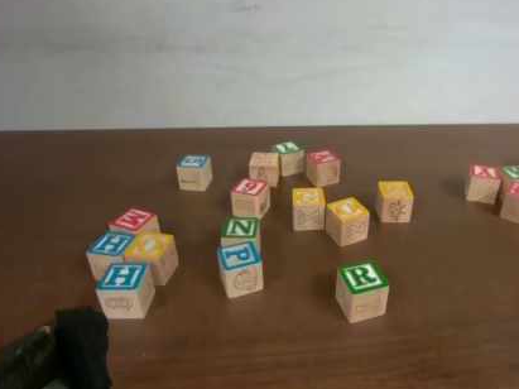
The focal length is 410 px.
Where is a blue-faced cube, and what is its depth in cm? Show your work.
Position in the image: (125, 288)
Opposite edges: (96, 290), (154, 290)
Apparent size = 154 - 96 = 58 px
Actual size ≈ 4.1 cm
Distance = focal length · actual size / apparent size = 410 · 4.1 / 58 = 29.0 cm
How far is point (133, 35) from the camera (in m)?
0.549
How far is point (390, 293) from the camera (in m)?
0.334
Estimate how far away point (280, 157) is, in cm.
48.0
